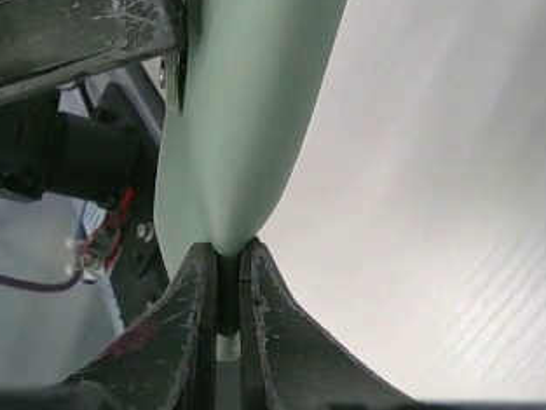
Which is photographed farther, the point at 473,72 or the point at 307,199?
the point at 307,199

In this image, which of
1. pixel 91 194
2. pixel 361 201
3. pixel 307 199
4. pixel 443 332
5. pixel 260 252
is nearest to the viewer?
pixel 260 252

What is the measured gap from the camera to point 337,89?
14.12 inches

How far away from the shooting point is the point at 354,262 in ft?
1.06

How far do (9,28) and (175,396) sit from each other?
108 mm

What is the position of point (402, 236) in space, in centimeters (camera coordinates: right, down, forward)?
(5.7, 1.3, 30.4)

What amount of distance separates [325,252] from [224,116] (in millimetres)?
221

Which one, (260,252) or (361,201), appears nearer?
(260,252)

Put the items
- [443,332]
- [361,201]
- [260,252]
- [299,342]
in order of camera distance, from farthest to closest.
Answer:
[361,201] > [443,332] > [260,252] > [299,342]

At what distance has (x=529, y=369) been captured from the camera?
9.66 inches

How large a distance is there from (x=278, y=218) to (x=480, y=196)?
0.13 meters

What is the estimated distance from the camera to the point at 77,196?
0.51 m

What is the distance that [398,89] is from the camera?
1.055 feet

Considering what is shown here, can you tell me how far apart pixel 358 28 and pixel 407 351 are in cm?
16.6

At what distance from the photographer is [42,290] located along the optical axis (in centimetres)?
58.6

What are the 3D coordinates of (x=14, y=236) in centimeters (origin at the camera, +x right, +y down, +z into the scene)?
(-29.0, 3.5, 75.9)

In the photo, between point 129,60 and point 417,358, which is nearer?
point 129,60

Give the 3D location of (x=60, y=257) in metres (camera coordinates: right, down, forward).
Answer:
(-0.197, 0.048, 0.628)

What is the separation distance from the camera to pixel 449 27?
303 mm

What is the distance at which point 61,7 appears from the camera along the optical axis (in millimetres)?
138

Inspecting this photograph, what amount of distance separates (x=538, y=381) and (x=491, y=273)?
4.2 centimetres

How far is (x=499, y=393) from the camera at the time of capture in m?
0.25

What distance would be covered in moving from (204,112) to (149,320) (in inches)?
1.90
